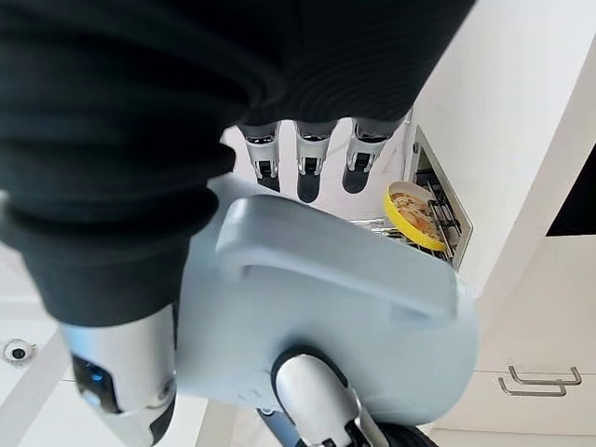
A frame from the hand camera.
What's the depth to point <372, 149> in inches? 5.4 inches
I want to know how far point <573, 386> is from the camera. (Unit: inches) 24.3 inches
Seen from the camera, which is farther off, point <225, 181> or point <535, 307>? Point <535, 307>
